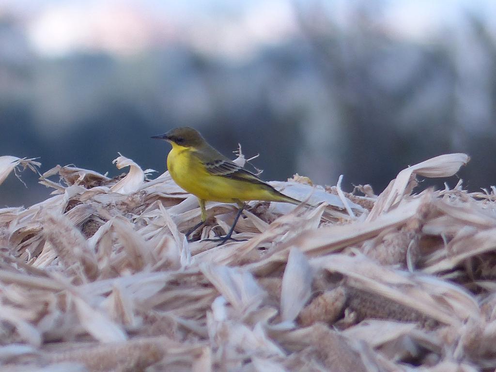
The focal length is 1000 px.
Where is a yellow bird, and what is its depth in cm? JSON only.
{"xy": [213, 174], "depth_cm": 80.9}
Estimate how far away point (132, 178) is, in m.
0.668
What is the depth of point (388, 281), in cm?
45.3
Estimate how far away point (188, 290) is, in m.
0.464
